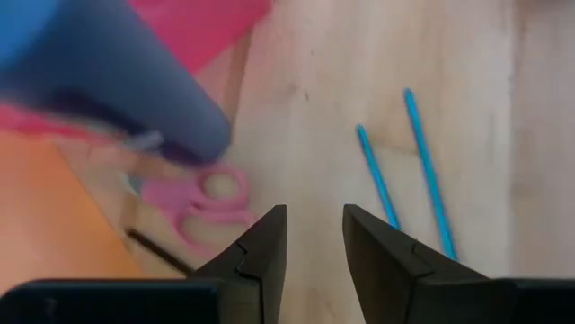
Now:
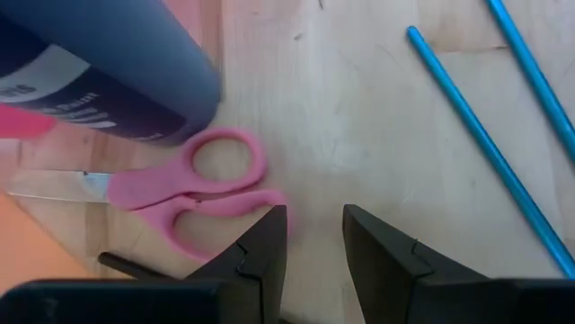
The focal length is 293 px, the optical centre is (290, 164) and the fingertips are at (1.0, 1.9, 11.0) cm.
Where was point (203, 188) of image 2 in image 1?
[205, 202]
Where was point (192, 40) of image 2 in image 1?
[216, 104]
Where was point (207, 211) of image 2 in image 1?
[205, 218]
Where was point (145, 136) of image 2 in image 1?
[171, 160]
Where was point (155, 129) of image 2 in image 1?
[179, 157]
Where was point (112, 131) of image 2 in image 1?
[151, 153]
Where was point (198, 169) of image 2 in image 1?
[204, 189]
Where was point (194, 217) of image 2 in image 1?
[196, 220]
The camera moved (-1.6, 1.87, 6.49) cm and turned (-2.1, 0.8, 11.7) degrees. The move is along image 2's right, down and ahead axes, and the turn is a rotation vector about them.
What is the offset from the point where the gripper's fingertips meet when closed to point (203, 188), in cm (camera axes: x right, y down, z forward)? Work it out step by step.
Match in image 1: (205, 202)
Lens distortion: small
Without the rotation = (205, 202) rotated by (2.1, -0.8, -11.7) degrees = (209, 208)
Disparity in y = 208 - 188 = 20 px
Pixels from centre = 208 - 164 = 44 px
Depth = (focal length * move down - pixels from centre * move ahead) / disparity = (293 * 1.87 - 44 * 6.49) / 20 = (547.91 - 285.56) / 20 = 262.35 / 20 = 13.1 cm
Right of the camera = (x - centre x) * depth / focal length = (203 - 290) * 13.1 / 293 = -3.9 cm
Down from the camera = (y - centre y) * depth / focal length = (188 - 164) * 13.1 / 293 = 1.1 cm
From the fingertips = (right, down, depth) - fingertips = (-3.9, 1.1, 13.1) - (1.0, 1.9, 11.0) = (-4.9, -0.8, 2.1) cm
Is that point where the fingertips would close? no
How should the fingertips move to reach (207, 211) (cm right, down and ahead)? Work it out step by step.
Match in image 1: (205, 218)
Lens distortion: small
Without the rotation = (205, 218) rotated by (2.1, -0.8, -11.7) degrees = (213, 224)
Disparity in y = 224 - 211 = 13 px
Pixels from centre = 224 - 164 = 60 px
Depth = (focal length * move down - pixels from centre * move ahead) / disparity = (293 * 1.87 - 60 * 6.49) / 13 = (547.91 - 389.4) / 13 = 158.51 / 13 = 12.2 cm
Right of the camera = (x - centre x) * depth / focal length = (207 - 290) * 12.2 / 293 = -3.5 cm
Down from the camera = (y - centre y) * depth / focal length = (211 - 164) * 12.2 / 293 = 2.0 cm
From the fingertips = (right, down, depth) - fingertips = (-3.5, 2.0, 12.2) - (1.0, 1.9, 11.0) = (-4.5, 0.1, 1.2) cm
Is that point where the fingertips would close? maybe
